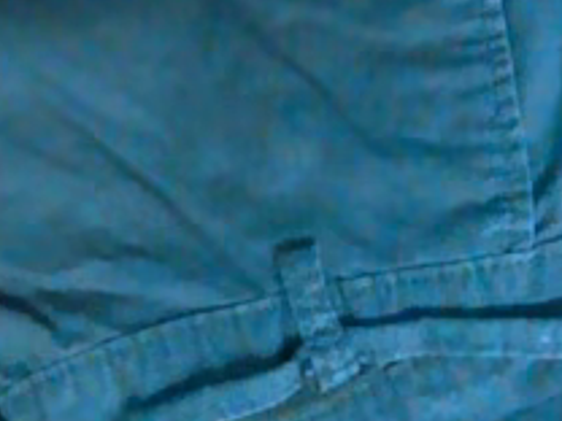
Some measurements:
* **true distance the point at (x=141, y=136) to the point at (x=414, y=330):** 9.8 cm
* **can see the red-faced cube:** no
